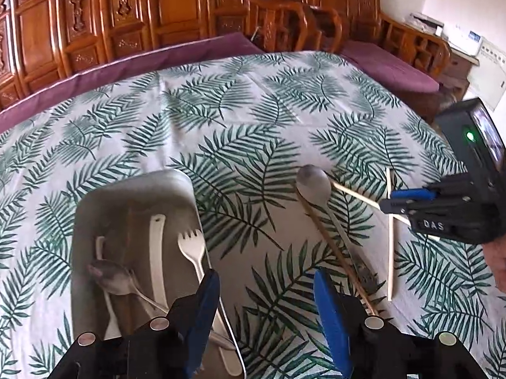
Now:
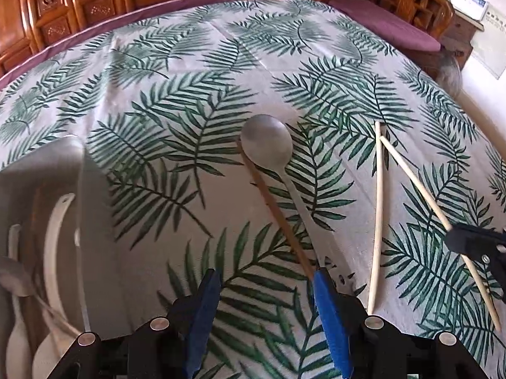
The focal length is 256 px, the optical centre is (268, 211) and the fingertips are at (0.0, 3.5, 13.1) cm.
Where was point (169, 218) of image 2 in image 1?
[249, 237]
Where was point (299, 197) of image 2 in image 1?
[338, 224]
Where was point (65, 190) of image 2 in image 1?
[153, 211]
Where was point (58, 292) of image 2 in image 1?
[164, 290]
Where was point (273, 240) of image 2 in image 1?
[323, 252]
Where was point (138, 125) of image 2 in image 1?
[210, 165]
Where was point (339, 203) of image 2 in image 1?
[365, 228]
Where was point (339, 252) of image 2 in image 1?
[367, 259]
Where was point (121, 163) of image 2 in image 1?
[201, 195]
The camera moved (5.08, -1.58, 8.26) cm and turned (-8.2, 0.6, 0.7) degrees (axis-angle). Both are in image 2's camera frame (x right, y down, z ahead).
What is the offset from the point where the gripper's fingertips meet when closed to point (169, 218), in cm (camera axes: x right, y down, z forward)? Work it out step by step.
In image 1: (249, 237)
Lens distortion: too large to triangulate
Depth: about 17.7 cm
Right of the camera: about -7.2 cm
Down from the camera: about 0.6 cm
From the fingertips = (right, down, depth) - fingertips = (-7.2, 0.6, 17.7) - (0.0, 3.5, 13.1) = (-7.2, -2.9, 4.6) cm
Would the fingertips close on that exact spot? no
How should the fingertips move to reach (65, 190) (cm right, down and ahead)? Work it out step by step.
In image 1: (153, 211)
Lens distortion: too large to triangulate
Depth: about 17.0 cm
Right of the camera: about -17.5 cm
Down from the camera: about -1.7 cm
From the fingertips = (right, down, depth) - fingertips = (-17.5, -1.7, 17.0) - (0.0, 3.5, 13.1) = (-17.5, -5.2, 3.9) cm
Would the fingertips close on that exact spot? no
